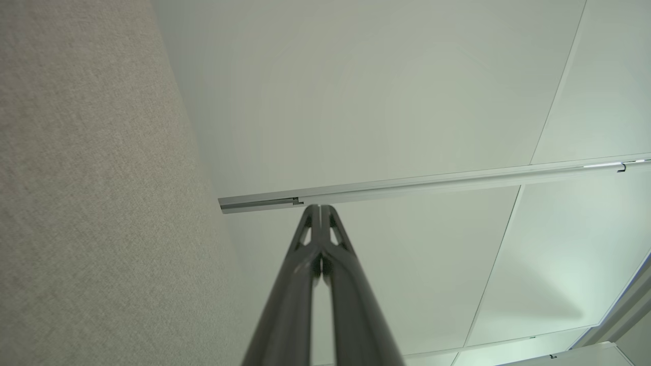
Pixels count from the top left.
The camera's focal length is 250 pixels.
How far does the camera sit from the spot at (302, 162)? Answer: Roughly 28.1 inches.
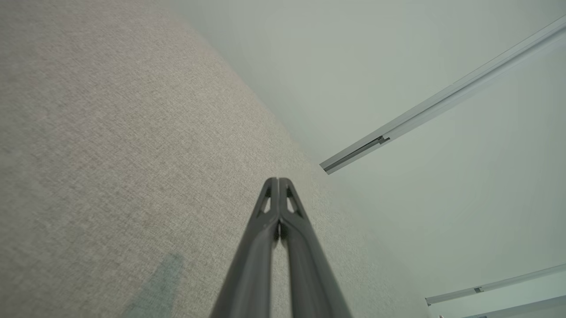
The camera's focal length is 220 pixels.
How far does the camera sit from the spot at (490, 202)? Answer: Roughly 31.1 inches.
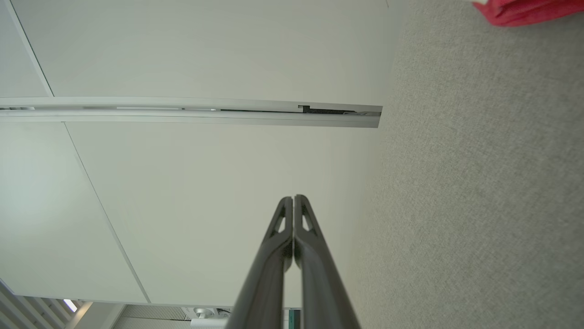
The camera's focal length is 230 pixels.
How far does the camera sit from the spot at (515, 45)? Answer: Roughly 5.4 inches.
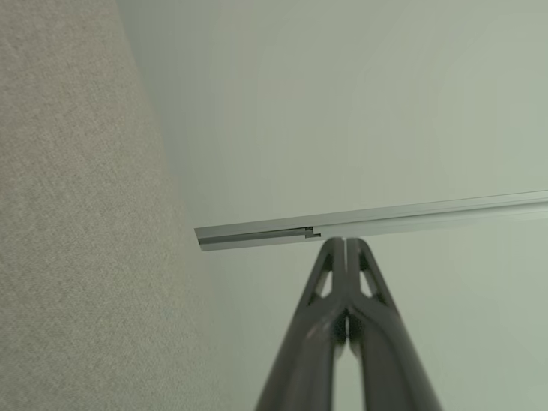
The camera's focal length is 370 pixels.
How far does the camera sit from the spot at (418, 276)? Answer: Roughly 31.8 inches.
